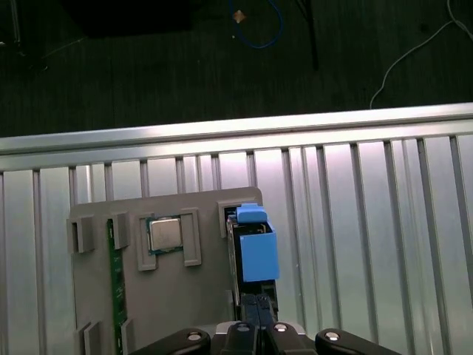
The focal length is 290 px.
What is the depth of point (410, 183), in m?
0.331
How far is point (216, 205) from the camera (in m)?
0.315
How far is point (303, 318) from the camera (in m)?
0.318
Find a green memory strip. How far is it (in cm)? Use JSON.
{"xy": [114, 288], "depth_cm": 28.3}
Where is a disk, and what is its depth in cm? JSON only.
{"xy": [255, 248], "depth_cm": 16.4}
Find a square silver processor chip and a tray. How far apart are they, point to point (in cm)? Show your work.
Square silver processor chip: pixel (166, 232), depth ≈ 30.2 cm
Tray: pixel (185, 295), depth ≈ 30.7 cm
Difference in the image plane ≈ 7.0 cm
Depth difference = 30.7 - 30.2 = 0.5 cm
Straight-line distance = √(difference in the image plane² + depth difference²) = √(7.0² + 0.5²) = 7.0 cm
